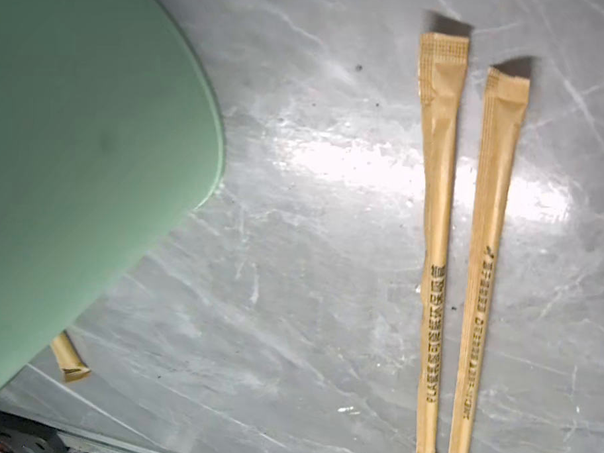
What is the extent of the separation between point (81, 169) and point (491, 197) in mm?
122

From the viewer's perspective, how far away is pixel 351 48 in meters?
0.146

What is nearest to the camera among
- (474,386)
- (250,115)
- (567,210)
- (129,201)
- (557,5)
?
(557,5)

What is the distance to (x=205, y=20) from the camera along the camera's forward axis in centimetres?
16.5

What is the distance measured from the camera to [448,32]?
0.129 metres

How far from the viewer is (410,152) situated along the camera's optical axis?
15.5cm

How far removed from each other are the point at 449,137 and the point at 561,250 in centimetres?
5.9

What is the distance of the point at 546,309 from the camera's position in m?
0.164

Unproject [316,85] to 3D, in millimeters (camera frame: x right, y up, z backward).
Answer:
(7, 44, -158)

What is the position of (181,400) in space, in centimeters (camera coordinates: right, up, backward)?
(-7.7, -11.2, -33.9)

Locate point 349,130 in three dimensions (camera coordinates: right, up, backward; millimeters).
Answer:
(18, 32, -162)

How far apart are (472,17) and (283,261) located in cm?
12.9

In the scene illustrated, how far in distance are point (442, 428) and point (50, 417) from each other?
1.148 ft

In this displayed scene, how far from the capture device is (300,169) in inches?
7.14

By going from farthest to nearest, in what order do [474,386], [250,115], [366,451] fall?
1. [366,451]
2. [474,386]
3. [250,115]

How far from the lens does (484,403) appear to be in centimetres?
21.3

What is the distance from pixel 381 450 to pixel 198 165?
20.0cm

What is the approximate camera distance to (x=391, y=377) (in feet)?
0.762

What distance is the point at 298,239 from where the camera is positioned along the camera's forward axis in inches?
8.00

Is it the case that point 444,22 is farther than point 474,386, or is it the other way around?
point 474,386

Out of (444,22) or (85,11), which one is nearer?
(444,22)

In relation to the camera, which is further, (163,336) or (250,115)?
(163,336)

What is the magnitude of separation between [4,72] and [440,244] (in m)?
0.132
